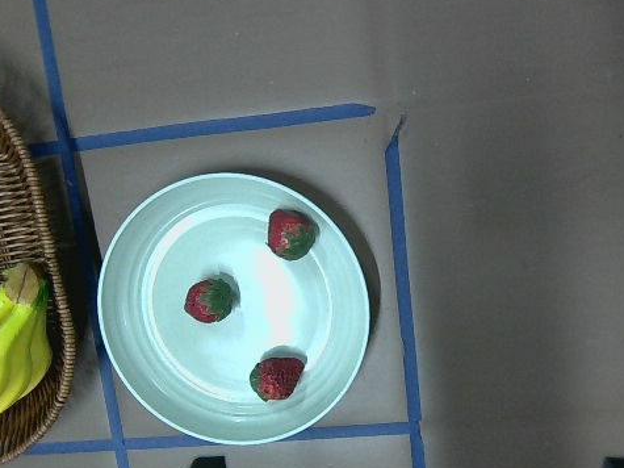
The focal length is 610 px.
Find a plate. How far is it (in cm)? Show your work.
Location: (142, 352)
Endpoints: (211, 174), (256, 443)
Size in the image = sqrt((256 - 211)**2 + (443 - 174)**2) = 273 px
Real size ~ 20.0 cm
Distance from the camera = focal length * real size / size in the image = 610 * 20.0 / 273 = 44.7 cm
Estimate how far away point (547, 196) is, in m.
0.428
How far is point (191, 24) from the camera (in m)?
0.426
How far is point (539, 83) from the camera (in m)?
0.413
